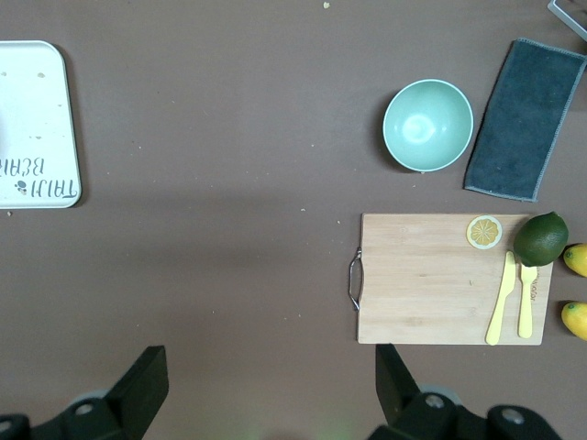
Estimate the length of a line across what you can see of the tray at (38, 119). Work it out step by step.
Real span ≈ 27.0 cm
Edges: (41, 41), (41, 208)
Span in the image = 208 − 41 = 167 px
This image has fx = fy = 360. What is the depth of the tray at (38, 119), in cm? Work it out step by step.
Distance from the camera = focal length × real span / span in the image = 360 × 27.0 / 167 = 58.2 cm
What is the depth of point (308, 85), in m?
0.566
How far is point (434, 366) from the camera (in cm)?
64.8
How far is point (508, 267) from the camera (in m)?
0.601
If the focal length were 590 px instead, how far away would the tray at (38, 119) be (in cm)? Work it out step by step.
Distance from the camera = focal length × real span / span in the image = 590 × 27.0 / 167 = 95.4 cm
